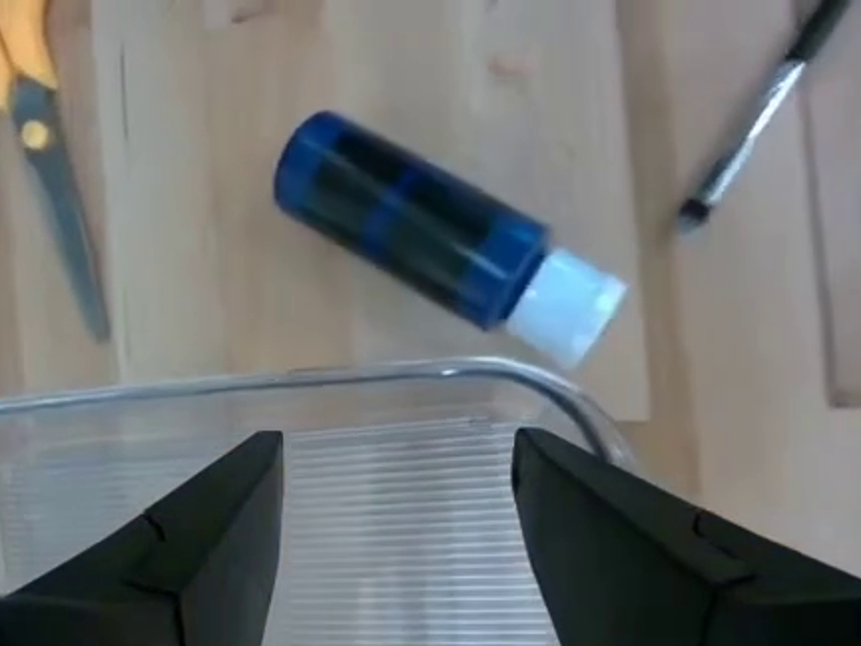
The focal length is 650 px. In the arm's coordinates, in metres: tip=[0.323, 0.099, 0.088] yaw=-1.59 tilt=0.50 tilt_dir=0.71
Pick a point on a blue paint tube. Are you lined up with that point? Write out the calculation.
Blue paint tube: pixel (413, 220)
Spot straight below the gripper: (492, 420)
Error right in the image ≈ -0.017 m
Error up in the image ≈ 0.056 m
Image right, in the arm's axes = (cos(yaw), sin(yaw)) = (cos(-1.59), sin(-1.59)) = (-0.019, -1.000)
Image up, in the arm's axes = (-sin(yaw), cos(yaw)) = (1.000, -0.019)
Move = error right × image right + error up × image up = -0.017 × (-0.019, -1.000) + 0.056 × (1.000, -0.019) = (0.056, 0.016) m
New position = tip + move = (0.323, 0.099) + (0.056, 0.016) = (0.379, 0.115) m
Distance to move = √(0.056² + 0.016²) = 0.058 m
Lined up (within 0.02 m)? 0.058 ≥ 0.02, so no
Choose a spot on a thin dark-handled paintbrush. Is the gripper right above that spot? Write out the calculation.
Thin dark-handled paintbrush: pixel (766, 112)
Spot straight below the gripper: (492, 420)
Error right in the image ≈ 0.072 m
Error up in the image ≈ 0.085 m
Image right, in the arm's axes = (cos(yaw), sin(yaw)) = (cos(-1.59), sin(-1.59)) = (-0.019, -1.000)
Image up, in the arm's axes = (-sin(yaw), cos(yaw)) = (1.000, -0.019)
Move = error right × image right + error up × image up = 0.072 × (-0.019, -1.000) + 0.085 × (1.000, -0.019) = (0.084, -0.074) m
New position = tip + move = (0.323, 0.099) + (0.084, -0.074) = (0.407, 0.025) m
Distance to move = √(0.084² + (-0.074)²) = 0.112 m
Lined up (within 0.02 m)? 0.112 ≥ 0.02, so no
